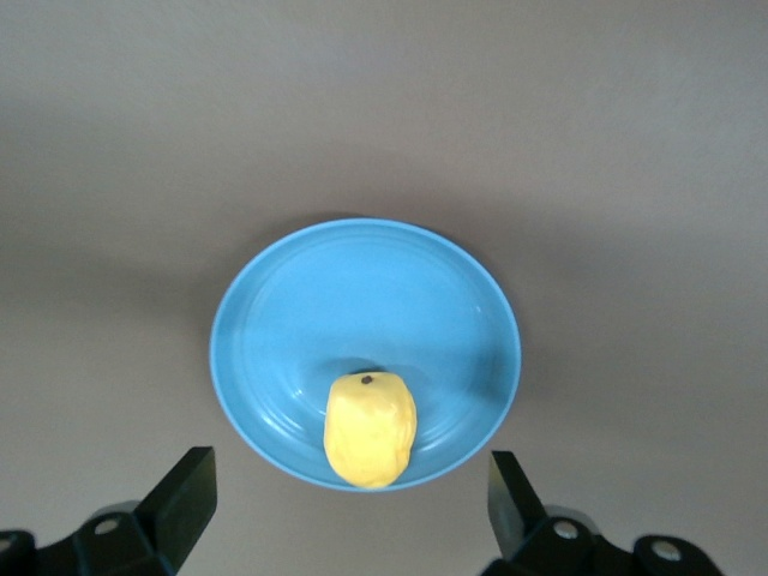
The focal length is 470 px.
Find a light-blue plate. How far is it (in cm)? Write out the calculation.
Location: (355, 294)
Opposite edges: (210, 354), (520, 354)
Apparent span = 520 - 210 = 310 px
Real span: about 19.7 cm
Depth = focal length * real span / apparent span = 470 * 19.7 / 310 = 29.9 cm
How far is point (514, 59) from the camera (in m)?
0.260
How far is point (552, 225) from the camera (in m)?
0.293
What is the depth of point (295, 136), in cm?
27.3
